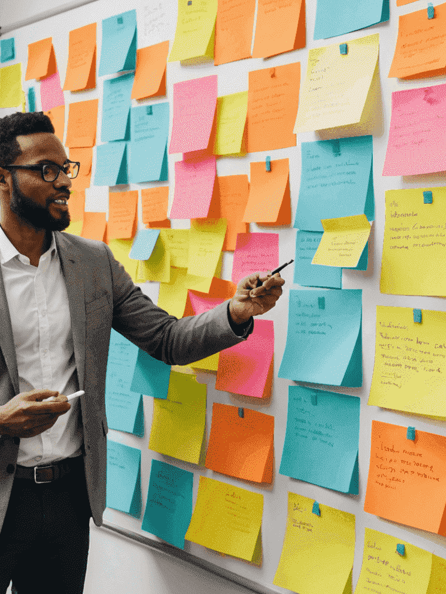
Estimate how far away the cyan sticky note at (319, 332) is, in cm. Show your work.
Edges: (319, 290), (319, 384)
Actual span ≈ 19.6 cm
Apparent span = 384 − 290 = 94 px
Focal length ≈ 880 px
Depth = focal length × actual span ÷ apparent span = 880 × 19.6 ÷ 94 = 183.5 cm
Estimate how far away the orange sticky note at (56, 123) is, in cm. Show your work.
Edges: (46, 111), (62, 141)
Actual span ≈ 10.7 cm
Apparent span = √((62 − 46)² + (141 − 111)²) = 34 px
Depth = focal length × actual span ÷ apparent span = 880 × 10.7 ÷ 34 = 276.9 cm
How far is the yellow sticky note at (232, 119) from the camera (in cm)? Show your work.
Edges: (231, 93), (229, 155)
Actual span ≈ 14.7 cm
Apparent span = √((231 − 229)² + (155 − 93)²) = 62 px
Depth = focal length × actual span ÷ apparent span = 880 × 14.7 ÷ 62 = 208.6 cm
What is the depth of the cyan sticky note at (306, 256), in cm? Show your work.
Edges: (317, 232), (317, 287)
Actual span ≈ 11.8 cm
Apparent span = 287 − 232 = 55 px
Depth = focal length × actual span ÷ apparent span = 880 × 11.8 ÷ 55 = 188.8 cm
